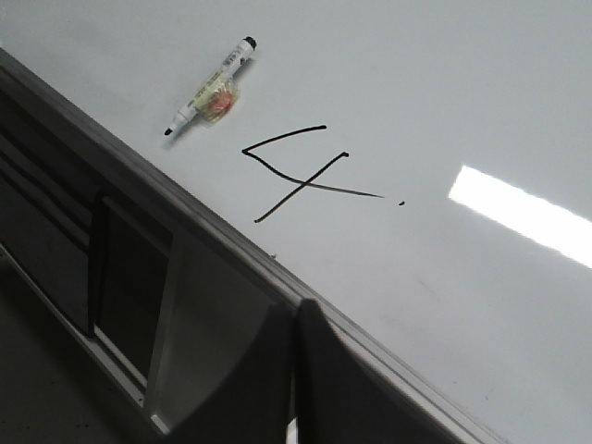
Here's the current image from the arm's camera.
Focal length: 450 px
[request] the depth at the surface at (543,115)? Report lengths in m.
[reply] 0.380 meters
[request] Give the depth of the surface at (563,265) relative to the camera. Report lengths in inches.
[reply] 13.2 inches
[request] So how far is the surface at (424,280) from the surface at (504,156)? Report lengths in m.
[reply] 0.124 meters
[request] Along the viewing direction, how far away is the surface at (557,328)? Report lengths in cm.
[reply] 32.1 centimeters
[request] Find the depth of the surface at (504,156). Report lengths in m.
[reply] 0.376 meters
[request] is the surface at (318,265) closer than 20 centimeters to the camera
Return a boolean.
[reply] false
